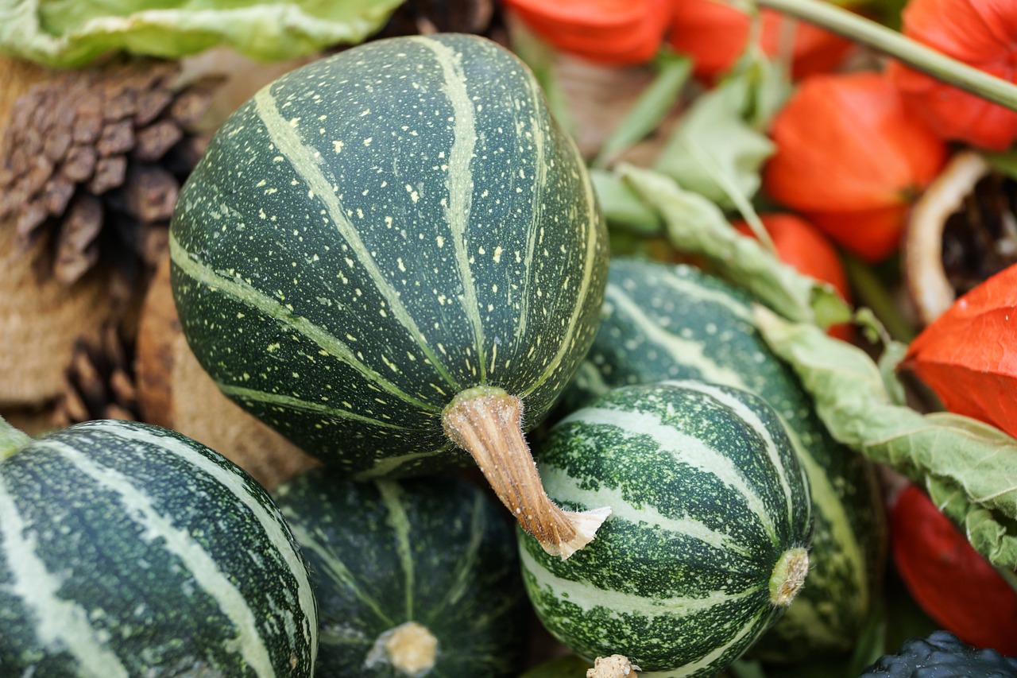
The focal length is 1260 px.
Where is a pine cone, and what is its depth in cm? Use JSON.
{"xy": [98, 381], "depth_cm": 28.4}
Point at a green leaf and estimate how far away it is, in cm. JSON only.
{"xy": [734, 250], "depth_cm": 28.0}
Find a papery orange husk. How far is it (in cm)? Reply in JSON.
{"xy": [852, 159], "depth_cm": 29.0}
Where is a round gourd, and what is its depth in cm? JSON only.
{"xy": [394, 258], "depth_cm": 21.1}
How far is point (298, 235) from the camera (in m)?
0.213
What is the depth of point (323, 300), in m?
0.212
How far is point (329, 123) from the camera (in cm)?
21.8
